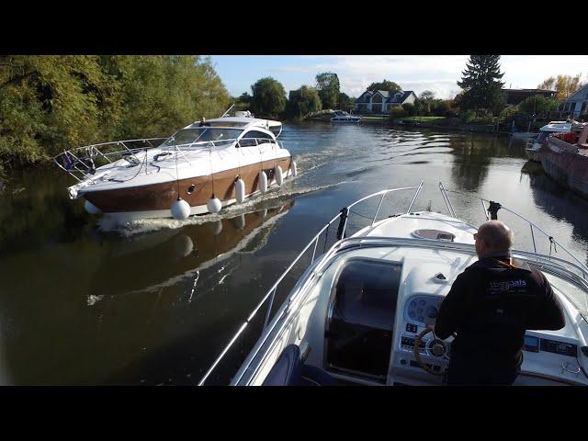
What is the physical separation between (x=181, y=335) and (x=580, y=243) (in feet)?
34.1

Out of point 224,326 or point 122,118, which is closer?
point 224,326

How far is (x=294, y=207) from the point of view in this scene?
1254 centimetres

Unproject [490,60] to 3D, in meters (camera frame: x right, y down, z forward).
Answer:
(30.16, -24.65, 57.22)

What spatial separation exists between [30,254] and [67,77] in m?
8.00

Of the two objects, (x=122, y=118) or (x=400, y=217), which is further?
(x=122, y=118)

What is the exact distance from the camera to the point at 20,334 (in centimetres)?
566

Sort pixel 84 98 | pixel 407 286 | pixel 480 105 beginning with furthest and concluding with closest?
pixel 480 105 > pixel 84 98 > pixel 407 286

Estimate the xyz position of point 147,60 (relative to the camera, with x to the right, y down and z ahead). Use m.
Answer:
(-7.83, -8.57, 19.89)

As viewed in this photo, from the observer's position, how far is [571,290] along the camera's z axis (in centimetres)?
394

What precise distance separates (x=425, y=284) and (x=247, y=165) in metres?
9.23

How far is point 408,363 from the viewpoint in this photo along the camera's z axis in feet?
11.0

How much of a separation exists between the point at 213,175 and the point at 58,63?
754cm

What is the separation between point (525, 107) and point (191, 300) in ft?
178

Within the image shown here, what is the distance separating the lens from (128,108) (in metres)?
19.9

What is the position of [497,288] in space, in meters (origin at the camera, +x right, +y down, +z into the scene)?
(1.18, 0.39, 2.15)

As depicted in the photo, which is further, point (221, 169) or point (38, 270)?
point (221, 169)

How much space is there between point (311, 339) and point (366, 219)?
7.65m

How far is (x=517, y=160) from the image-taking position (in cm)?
2481

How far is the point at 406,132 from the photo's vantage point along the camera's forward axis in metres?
42.7

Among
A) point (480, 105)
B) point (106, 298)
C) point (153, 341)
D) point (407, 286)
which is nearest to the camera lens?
point (407, 286)

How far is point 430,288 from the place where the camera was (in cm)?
358

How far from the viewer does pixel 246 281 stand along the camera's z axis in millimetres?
7352
